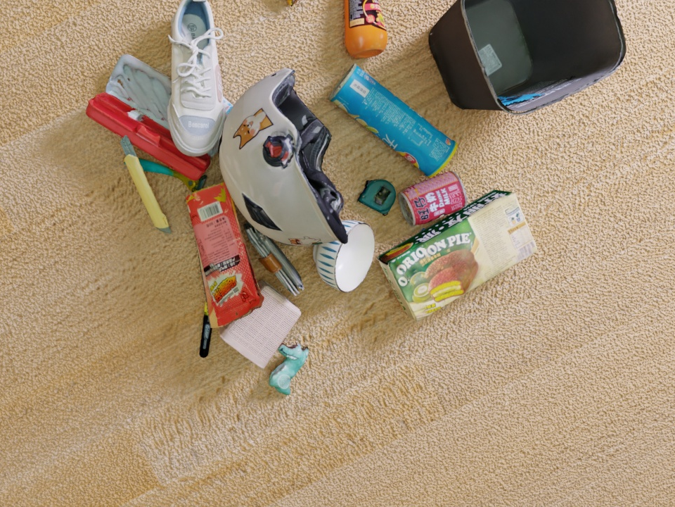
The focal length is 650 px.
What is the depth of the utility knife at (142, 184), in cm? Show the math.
Edges: (121, 138), (164, 232)
Real size parallel to the image plane: about 16.1 cm
Size in the image = sqrt((164 - 121)^2 + (232 - 138)^2) = 103 px
Depth = focal length * real size / size in the image = 650 * 16.1 / 103 = 101.6 cm
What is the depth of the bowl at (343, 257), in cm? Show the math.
Edges: (343, 220), (343, 292)
Real size parallel to the image plane: about 11.6 cm
Size in the image = 292 - 220 = 72 px
Depth = focal length * real size / size in the image = 650 * 11.6 / 72 = 104.7 cm
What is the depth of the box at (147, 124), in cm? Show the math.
Edges: (94, 97), (207, 168)
Real size parallel to the image plane: about 20.4 cm
Size in the image = sqrt((207 - 94)^2 + (168 - 97)^2) = 133 px
Depth = focal length * real size / size in the image = 650 * 20.4 / 133 = 99.7 cm
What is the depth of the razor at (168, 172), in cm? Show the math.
Edges: (138, 162), (206, 180)
Real size parallel to the image plane: about 11.2 cm
Size in the image = sqrt((206 - 138)^2 + (180 - 162)^2) = 70 px
Depth = focal length * real size / size in the image = 650 * 11.2 / 70 = 104.0 cm
